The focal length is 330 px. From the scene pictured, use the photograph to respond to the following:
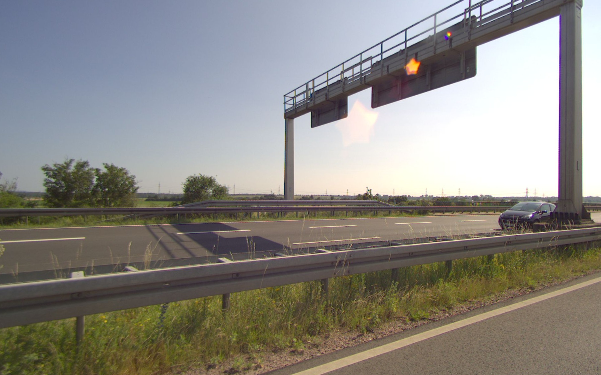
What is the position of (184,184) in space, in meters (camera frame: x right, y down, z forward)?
(-7.25, -0.19, 20.75)

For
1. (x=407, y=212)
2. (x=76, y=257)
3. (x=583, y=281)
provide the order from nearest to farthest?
(x=583, y=281), (x=76, y=257), (x=407, y=212)

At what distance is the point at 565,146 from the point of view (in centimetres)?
849

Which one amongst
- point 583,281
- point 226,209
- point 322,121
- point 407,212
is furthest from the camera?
point 407,212

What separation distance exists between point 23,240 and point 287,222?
10.2 m

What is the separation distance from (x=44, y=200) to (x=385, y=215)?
22.2 meters

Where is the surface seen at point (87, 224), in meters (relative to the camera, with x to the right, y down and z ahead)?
(-9.20, 1.55, 14.33)

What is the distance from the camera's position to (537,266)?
20.7ft

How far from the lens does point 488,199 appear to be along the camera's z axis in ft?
111

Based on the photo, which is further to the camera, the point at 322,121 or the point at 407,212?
the point at 407,212

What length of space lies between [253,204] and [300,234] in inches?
255

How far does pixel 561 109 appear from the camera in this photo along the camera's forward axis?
8656mm

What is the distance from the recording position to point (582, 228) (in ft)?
25.4

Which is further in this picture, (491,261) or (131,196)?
(131,196)

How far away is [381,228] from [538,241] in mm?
8349

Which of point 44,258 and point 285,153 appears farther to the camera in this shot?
point 285,153

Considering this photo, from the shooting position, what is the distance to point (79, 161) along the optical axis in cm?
2111

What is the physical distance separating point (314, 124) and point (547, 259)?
14.9 m

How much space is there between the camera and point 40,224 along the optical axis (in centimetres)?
1386

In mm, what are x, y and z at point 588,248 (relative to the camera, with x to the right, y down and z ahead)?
(6821, 1387, 7579)

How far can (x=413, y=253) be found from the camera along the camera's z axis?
4739 mm

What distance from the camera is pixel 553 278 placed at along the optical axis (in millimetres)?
5977

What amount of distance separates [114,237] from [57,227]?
13.0 ft
